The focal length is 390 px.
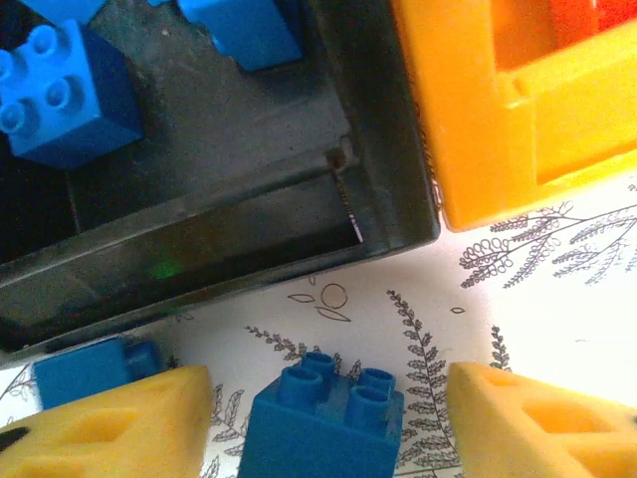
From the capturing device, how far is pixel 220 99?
119 mm

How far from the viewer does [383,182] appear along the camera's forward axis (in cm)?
6.4

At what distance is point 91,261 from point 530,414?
91mm

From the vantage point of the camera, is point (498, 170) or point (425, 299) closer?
point (498, 170)

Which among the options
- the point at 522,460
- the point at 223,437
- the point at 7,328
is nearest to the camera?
the point at 522,460

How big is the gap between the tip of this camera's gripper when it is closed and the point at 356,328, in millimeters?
19

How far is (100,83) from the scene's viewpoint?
0.365ft

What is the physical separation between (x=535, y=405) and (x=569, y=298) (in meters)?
0.038

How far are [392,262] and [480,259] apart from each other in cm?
2.3

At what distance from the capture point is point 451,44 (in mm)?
49

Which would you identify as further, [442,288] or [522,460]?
[442,288]

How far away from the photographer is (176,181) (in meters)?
0.122

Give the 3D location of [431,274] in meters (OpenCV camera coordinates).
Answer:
(0.030, 0.009, 0.105)

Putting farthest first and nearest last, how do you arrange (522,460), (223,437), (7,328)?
(223,437)
(7,328)
(522,460)

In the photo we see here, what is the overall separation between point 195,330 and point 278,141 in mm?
63

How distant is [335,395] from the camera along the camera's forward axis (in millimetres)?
92

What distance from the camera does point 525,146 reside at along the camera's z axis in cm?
6.1

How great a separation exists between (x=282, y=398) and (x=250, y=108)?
8.2cm

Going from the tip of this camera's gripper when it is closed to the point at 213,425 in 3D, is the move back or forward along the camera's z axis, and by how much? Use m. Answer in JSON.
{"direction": "forward", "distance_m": 0.023}

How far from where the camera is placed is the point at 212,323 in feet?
0.391

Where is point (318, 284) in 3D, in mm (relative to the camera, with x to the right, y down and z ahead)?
(-1, 13, 112)

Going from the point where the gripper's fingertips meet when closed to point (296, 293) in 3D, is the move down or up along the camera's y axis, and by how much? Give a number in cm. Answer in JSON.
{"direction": "up", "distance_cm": 1.9}

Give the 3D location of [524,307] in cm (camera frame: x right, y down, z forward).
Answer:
(5.2, 1.7, 9.9)

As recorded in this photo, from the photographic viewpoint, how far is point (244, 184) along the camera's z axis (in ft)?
0.229

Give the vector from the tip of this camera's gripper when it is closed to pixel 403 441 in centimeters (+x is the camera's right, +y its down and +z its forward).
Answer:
(2.0, 2.0, 1.0)

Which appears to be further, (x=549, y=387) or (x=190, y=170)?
(x=190, y=170)
